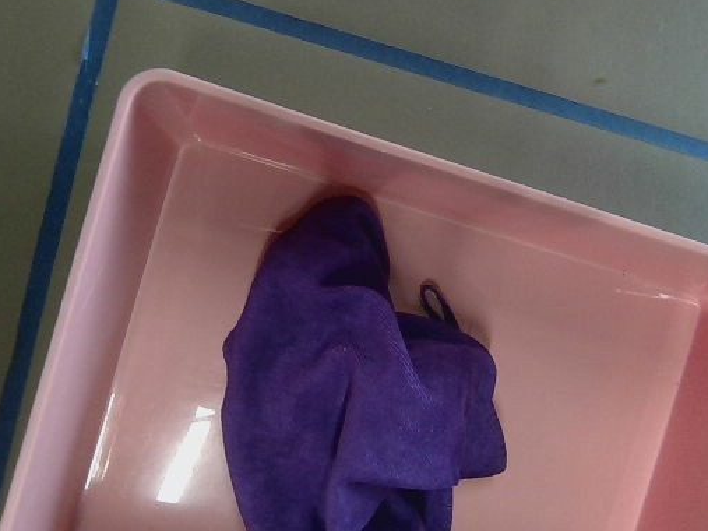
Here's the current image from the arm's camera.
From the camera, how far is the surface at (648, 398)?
368 millimeters
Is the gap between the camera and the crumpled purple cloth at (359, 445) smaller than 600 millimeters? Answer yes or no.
yes
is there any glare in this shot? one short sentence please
yes, there's a bright reflection on the shiny surface toward the lower left.
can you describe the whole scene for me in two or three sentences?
a crumpled purple cloth with a small hanging loop is lying in a shiny pink plastic tray. the tray sits on a dull grey-green surface marked with strips of blue tape. part of the tray and cloth runs out of the frame.
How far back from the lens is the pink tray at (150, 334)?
325 millimeters
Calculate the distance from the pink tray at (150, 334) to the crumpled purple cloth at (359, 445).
124 millimeters
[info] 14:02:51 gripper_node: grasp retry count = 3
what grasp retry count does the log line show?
3 retries
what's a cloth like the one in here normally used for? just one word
cleaning
